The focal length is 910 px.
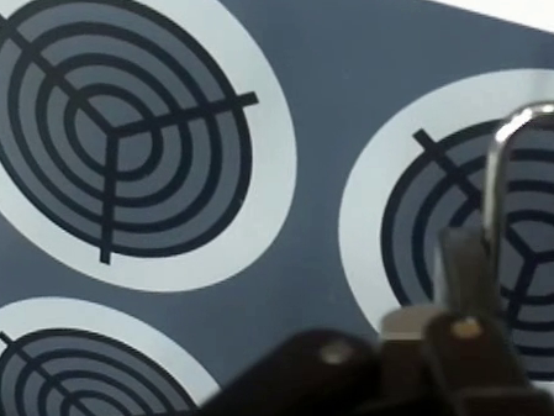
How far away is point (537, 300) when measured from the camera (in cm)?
25.8

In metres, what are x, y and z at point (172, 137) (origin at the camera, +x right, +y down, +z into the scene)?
(-0.031, -0.021, 0.274)

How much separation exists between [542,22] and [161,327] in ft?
0.547

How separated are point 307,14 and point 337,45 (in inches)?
0.44

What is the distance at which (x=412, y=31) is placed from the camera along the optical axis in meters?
0.231

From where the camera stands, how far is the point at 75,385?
1.134 ft

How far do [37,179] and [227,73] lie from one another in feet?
0.267

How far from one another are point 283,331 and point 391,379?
6.88 inches

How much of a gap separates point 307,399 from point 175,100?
16.9 cm

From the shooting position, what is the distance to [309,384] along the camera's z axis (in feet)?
0.372

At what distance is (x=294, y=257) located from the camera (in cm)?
28.1

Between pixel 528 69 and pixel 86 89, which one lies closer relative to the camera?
pixel 528 69

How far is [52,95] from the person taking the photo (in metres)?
0.281

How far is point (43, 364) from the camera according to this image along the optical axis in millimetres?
346

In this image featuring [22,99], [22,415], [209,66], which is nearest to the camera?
[209,66]

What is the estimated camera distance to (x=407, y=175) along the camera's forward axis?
0.828 feet

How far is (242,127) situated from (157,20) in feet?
0.124

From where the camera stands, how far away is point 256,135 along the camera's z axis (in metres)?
0.263

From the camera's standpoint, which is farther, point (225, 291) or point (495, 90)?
point (225, 291)

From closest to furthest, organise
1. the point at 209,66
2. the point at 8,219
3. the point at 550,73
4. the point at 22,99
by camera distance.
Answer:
the point at 550,73 → the point at 209,66 → the point at 22,99 → the point at 8,219

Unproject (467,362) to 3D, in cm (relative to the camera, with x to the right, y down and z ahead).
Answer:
(2.5, 2.0, 11.8)

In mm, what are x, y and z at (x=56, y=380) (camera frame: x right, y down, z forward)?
(-80, 64, 348)

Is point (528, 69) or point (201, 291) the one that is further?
point (201, 291)
